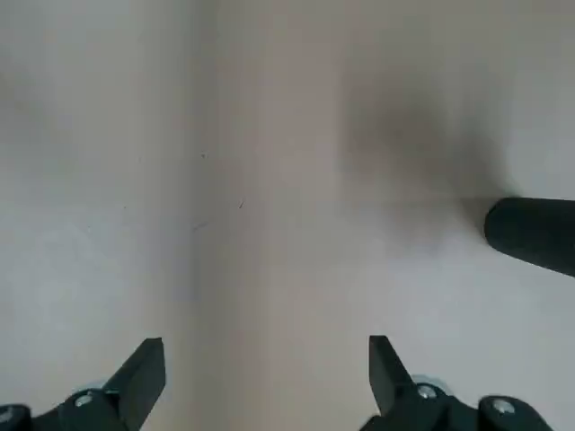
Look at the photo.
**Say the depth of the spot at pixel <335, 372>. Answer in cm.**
58.9cm

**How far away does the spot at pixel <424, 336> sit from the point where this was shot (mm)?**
583mm

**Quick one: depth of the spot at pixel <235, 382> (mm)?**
590mm

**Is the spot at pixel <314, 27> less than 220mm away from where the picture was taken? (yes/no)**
No

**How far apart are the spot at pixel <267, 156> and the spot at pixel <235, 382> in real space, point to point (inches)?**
15.1in

